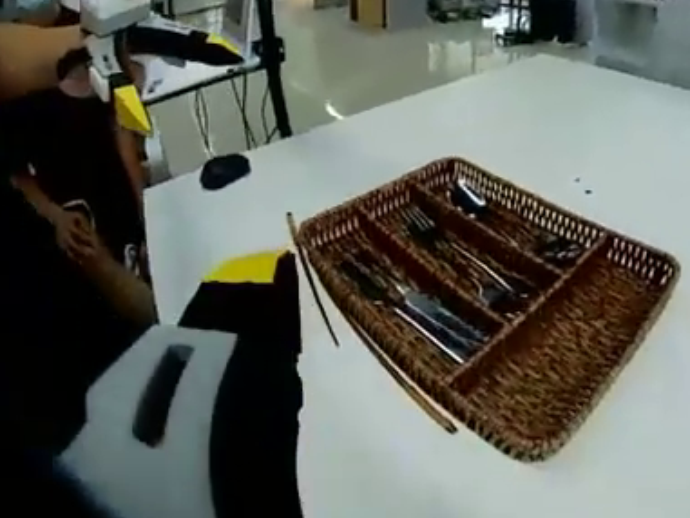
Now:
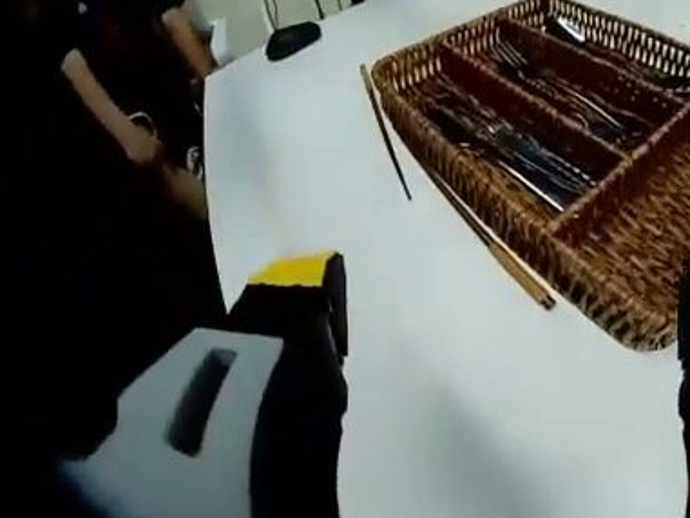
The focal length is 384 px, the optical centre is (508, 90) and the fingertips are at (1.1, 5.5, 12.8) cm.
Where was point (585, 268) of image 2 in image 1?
[473, 410]
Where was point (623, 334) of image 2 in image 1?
[509, 451]
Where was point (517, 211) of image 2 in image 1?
[421, 364]
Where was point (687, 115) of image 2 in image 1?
[563, 285]
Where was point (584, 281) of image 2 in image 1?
[474, 417]
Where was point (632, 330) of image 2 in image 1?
[514, 449]
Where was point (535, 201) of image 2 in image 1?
[437, 352]
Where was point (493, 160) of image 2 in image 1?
[402, 316]
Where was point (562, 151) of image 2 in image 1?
[459, 312]
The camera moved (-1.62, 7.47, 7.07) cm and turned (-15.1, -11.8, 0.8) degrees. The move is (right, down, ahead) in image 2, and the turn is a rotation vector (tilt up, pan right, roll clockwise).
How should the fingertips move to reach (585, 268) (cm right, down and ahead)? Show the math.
Match in image 1: (473, 410)
Lens distortion: too large to triangulate
Depth ~ 18.3 cm
Right of the camera ~ 4.0 cm
Down from the camera ~ 9.4 cm
Offset = (right, down, depth) - fingertips = (4.0, 9.4, 18.3) - (1.1, 5.5, 12.8) = (2.9, 3.9, 5.5) cm
Between the fingers? no
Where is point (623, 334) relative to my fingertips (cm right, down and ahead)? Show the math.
Match in image 1: (509, 451)
Lens distortion: too large to triangulate
Depth ~ 17.7 cm
Right of the camera ~ 6.5 cm
Down from the camera ~ 13.8 cm
Offset = (right, down, depth) - fingertips = (6.5, 13.8, 17.7) - (1.1, 5.5, 12.8) = (5.4, 8.3, 4.9) cm
Between the fingers? no
